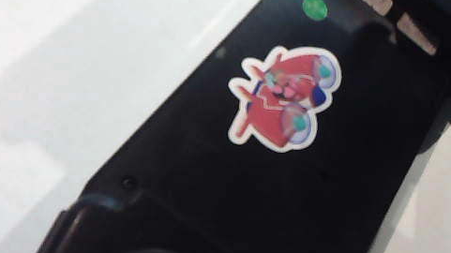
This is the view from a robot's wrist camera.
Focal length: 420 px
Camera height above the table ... 15.3 cm
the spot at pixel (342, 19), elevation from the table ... 2.7 cm
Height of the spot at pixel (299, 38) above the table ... 2.7 cm
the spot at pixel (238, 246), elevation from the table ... 3.2 cm
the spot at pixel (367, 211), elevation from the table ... 3.1 cm
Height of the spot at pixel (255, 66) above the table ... 2.6 cm
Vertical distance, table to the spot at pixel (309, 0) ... 2.6 cm
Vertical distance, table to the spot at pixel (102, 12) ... 0.0 cm
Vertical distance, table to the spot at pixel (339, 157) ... 3.0 cm
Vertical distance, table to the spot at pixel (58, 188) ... 0.0 cm
